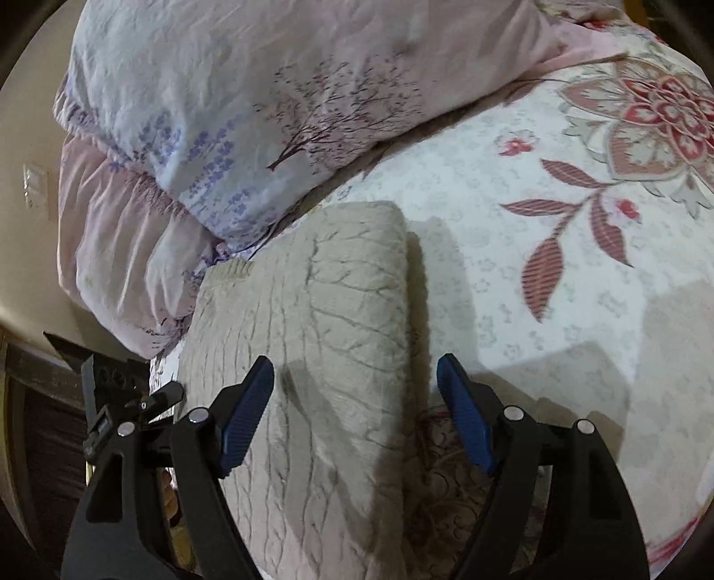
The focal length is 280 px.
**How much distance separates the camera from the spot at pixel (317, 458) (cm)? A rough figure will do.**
10cm

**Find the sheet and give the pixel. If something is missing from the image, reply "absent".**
(557, 277)

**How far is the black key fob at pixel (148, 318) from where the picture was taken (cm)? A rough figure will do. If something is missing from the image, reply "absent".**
absent

